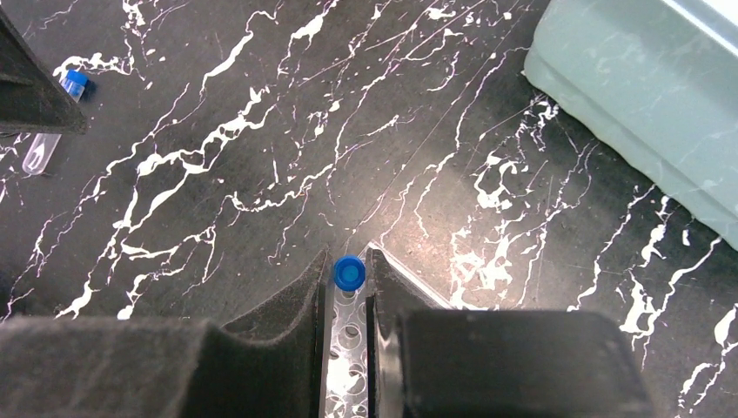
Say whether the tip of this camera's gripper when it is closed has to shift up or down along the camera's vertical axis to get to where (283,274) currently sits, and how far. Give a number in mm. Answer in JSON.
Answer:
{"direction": "down", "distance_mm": 27}

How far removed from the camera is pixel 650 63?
182 mm

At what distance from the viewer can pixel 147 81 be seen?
0.960 feet

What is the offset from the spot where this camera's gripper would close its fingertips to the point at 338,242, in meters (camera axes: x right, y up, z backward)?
(-0.014, -0.004, -0.123)

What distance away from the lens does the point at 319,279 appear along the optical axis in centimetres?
10.8

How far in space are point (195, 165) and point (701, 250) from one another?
373 mm

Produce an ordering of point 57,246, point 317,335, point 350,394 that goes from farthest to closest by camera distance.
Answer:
point 57,246 > point 350,394 > point 317,335

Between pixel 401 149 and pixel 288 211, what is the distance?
95 mm

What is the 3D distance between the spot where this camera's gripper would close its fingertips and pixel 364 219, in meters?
0.126

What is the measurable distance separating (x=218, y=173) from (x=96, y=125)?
10.6 centimetres

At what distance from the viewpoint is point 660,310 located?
261 mm

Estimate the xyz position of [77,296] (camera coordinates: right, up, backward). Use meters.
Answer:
(-0.213, -0.061, -0.271)

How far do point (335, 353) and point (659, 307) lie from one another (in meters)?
0.228

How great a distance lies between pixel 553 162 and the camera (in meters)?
0.277

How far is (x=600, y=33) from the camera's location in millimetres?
191

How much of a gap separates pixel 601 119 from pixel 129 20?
365 millimetres

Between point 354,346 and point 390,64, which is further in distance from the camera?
point 390,64

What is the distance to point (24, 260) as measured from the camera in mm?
276

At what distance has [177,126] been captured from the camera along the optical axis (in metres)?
0.287

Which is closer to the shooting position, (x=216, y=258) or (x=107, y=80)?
(x=216, y=258)

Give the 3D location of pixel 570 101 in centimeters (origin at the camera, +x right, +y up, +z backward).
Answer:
(14.0, 7.8, -26.1)

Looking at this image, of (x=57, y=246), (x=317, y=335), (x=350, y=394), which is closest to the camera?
(x=317, y=335)

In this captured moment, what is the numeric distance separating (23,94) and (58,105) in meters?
0.017

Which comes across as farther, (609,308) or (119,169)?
(119,169)

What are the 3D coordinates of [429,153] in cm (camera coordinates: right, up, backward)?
(4.4, 4.4, -28.0)

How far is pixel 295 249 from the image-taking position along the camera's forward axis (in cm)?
27.2

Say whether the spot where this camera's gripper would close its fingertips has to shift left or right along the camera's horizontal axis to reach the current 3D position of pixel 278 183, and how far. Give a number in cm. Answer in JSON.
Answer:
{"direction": "left", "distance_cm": 5.9}
